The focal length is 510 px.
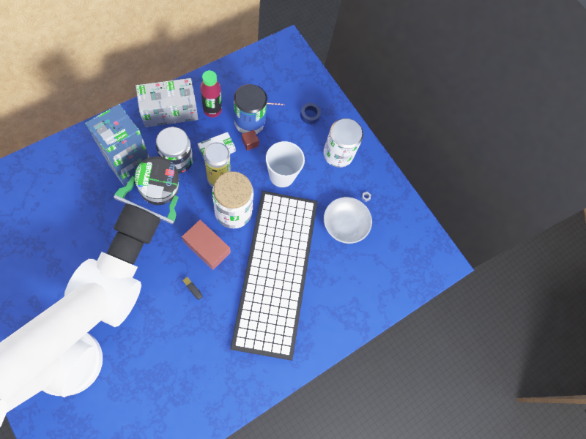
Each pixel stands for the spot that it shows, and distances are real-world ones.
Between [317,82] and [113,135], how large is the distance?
0.545 m

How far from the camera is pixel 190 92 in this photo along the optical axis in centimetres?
115.5

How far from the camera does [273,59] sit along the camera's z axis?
1.292m

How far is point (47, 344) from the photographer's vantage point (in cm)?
79.1

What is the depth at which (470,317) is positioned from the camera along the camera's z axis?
2.036 m

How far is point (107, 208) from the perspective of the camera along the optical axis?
112.2 cm

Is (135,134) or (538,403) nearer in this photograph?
(135,134)

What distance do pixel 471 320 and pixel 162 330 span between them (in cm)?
140.1

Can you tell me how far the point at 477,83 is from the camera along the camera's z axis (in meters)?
1.091

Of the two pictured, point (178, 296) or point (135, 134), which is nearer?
point (135, 134)

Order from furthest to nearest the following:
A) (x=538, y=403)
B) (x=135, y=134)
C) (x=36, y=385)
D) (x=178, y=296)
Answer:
1. (x=538, y=403)
2. (x=178, y=296)
3. (x=135, y=134)
4. (x=36, y=385)

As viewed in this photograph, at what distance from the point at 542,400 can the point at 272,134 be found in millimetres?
1370

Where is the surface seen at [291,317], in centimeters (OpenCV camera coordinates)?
(-0.2, 20.6, 106.8)

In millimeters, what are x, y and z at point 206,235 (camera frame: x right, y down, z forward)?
(-183, 33, 1079)

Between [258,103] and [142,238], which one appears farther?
[258,103]

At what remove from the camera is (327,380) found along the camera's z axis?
190.0 centimetres

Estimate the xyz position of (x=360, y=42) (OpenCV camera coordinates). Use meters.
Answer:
(0.187, -0.491, 1.405)

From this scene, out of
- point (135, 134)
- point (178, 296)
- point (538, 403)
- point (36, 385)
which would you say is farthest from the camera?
point (538, 403)

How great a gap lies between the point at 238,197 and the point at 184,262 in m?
0.205

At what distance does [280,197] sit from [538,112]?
1.824 feet

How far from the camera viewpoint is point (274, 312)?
1.068 meters

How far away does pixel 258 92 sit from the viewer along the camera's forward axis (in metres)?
1.129

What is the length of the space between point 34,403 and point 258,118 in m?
0.738
